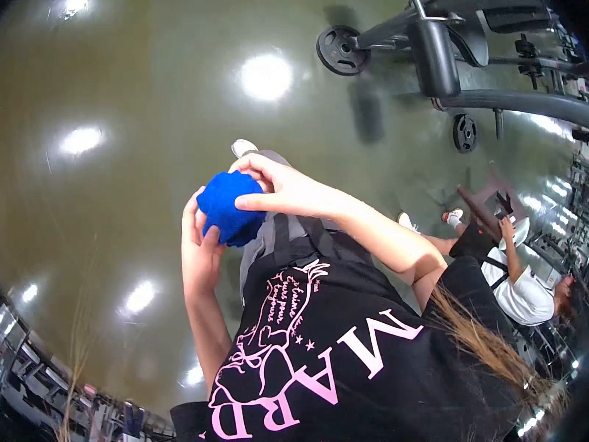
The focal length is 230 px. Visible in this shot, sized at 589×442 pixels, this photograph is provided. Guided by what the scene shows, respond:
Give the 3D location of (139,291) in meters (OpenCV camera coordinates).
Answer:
(-1.189, 0.559, 1.401)

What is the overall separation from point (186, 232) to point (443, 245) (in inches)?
53.18

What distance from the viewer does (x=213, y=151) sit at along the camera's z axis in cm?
108.9

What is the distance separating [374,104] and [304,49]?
50.0 centimetres

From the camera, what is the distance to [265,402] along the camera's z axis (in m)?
0.157

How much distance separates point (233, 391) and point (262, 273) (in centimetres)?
22.4

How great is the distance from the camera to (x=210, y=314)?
0.998ft

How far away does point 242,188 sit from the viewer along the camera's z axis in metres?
0.251

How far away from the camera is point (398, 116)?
3.887ft

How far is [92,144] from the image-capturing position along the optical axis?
0.901 meters

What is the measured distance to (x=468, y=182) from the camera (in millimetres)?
1529

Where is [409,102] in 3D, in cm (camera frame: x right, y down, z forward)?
(72.6, -72.4, 113.7)

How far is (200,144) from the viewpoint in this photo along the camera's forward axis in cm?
106.6

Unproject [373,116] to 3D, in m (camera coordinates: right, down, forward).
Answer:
(0.471, -0.605, 1.169)

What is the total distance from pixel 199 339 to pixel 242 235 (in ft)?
0.633

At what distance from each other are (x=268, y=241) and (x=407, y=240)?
0.938 ft

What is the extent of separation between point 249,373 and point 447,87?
74.6 cm

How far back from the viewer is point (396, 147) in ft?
4.263
